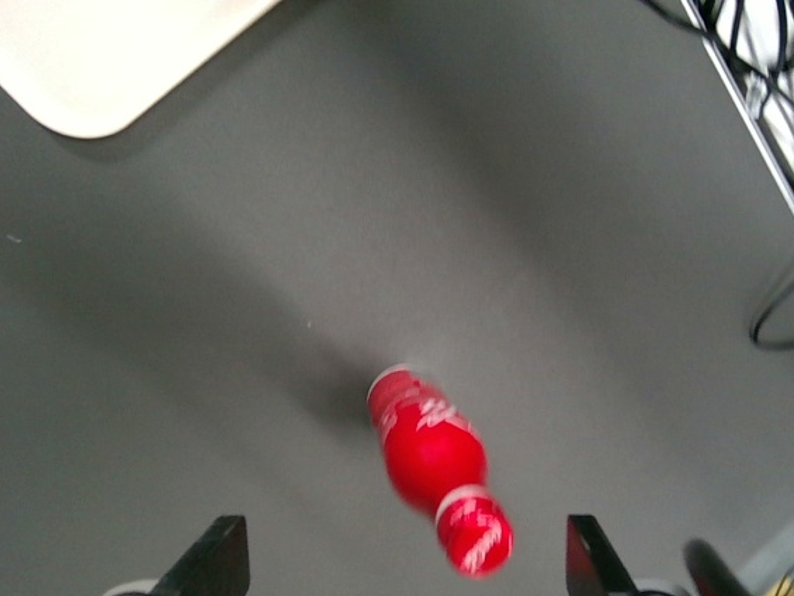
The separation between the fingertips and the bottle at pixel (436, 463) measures 6.8 cm.
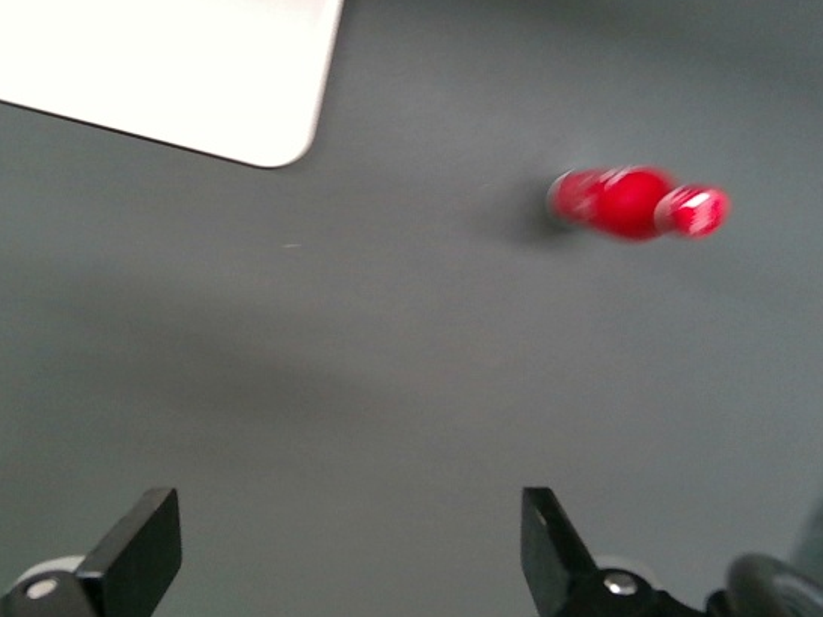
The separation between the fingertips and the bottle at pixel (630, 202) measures 27.1 cm.
